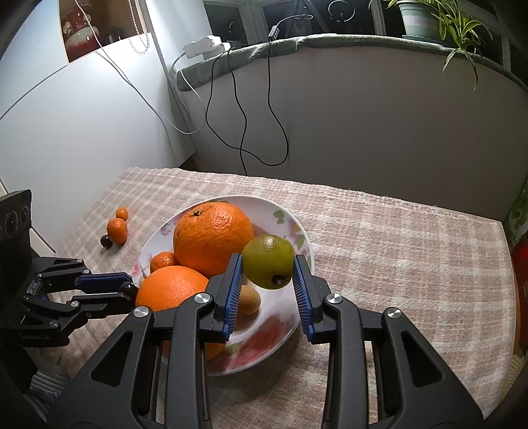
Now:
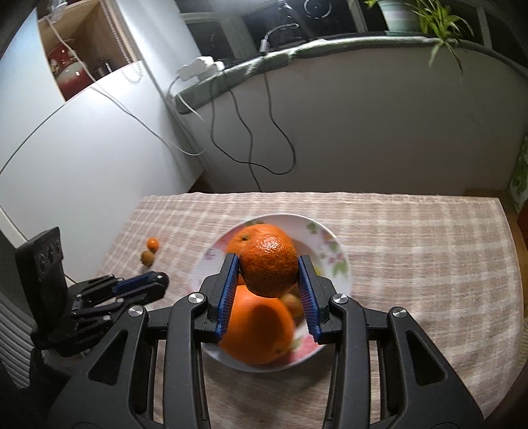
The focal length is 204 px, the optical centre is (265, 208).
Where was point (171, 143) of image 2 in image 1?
[166, 118]
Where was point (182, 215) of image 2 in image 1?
[157, 189]
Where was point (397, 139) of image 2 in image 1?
[398, 146]
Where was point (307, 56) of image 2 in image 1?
[315, 46]
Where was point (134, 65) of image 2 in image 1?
[142, 36]
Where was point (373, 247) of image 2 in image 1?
[350, 251]
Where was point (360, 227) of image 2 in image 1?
[338, 226]
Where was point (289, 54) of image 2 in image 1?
[297, 42]
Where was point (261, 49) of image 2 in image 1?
[270, 34]
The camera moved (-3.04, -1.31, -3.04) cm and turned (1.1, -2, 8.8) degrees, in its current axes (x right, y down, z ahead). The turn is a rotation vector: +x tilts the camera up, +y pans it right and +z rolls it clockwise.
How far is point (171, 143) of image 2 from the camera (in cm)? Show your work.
Same point in image 1: (166, 118)
Lens distortion: too large to triangulate
Estimated depth ≈ 64.0 cm
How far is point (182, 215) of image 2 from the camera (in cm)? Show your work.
Same point in image 1: (157, 189)
Lens distortion: too large to triangulate
Estimated depth ≈ 38.4 cm
